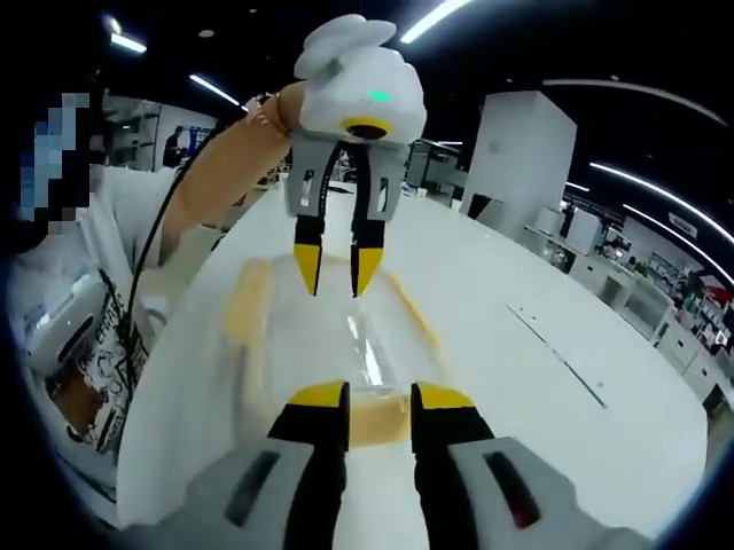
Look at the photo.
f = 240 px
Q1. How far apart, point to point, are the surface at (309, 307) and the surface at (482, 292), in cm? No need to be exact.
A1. About 34 cm

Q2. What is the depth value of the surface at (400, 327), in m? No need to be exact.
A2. About 0.32 m

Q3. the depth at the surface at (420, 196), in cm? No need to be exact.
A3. About 169 cm

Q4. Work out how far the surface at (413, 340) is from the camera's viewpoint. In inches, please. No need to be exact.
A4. About 12 in

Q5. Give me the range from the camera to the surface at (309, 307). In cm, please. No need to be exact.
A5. About 32 cm

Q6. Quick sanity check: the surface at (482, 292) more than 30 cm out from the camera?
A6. Yes

